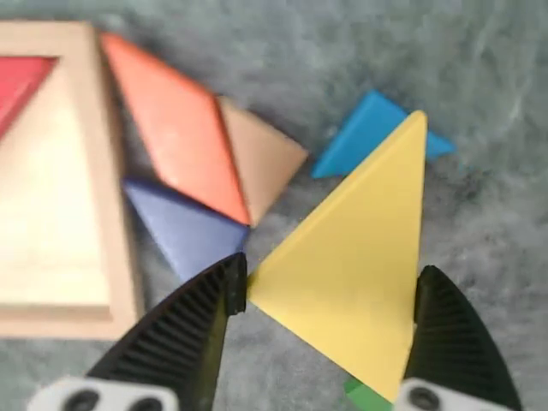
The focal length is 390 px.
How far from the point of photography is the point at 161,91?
12.6 cm

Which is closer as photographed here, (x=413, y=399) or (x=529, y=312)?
(x=413, y=399)

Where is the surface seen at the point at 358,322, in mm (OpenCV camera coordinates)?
(23, 35, 117)

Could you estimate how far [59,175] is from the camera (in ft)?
0.476

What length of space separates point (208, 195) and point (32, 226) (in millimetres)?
74

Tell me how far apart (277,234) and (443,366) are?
0.272ft

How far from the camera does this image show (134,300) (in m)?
0.156

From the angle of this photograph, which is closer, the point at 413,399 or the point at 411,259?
the point at 413,399

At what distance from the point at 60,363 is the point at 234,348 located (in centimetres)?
8.2

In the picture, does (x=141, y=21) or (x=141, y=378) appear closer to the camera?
(x=141, y=378)

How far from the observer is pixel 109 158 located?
0.437 feet

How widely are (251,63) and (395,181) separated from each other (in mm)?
64

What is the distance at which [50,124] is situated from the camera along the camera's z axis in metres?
0.137

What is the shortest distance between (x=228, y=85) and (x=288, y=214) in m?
0.053

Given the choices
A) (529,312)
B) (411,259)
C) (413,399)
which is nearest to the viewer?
(413,399)

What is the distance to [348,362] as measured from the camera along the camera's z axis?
122 mm

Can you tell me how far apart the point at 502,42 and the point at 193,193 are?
0.378 ft

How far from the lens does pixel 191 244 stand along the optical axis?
148mm

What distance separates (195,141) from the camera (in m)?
0.132

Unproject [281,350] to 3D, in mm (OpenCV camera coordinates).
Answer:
(-1, 65, 173)

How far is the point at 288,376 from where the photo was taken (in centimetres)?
17.8

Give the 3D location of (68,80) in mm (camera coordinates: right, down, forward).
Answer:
(-68, -40, 124)

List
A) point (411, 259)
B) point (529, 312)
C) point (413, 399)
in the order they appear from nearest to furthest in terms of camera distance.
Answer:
1. point (413, 399)
2. point (411, 259)
3. point (529, 312)
